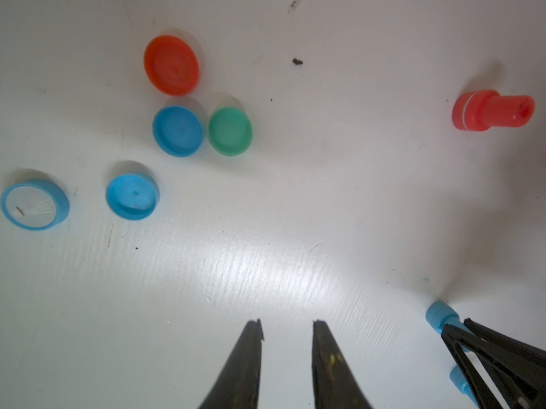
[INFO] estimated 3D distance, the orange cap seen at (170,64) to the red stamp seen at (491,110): 20.0 centimetres
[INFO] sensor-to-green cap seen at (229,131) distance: 13.9 centimetres
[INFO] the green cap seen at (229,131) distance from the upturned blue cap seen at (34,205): 11.1 centimetres
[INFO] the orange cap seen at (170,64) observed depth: 12.6 centimetres
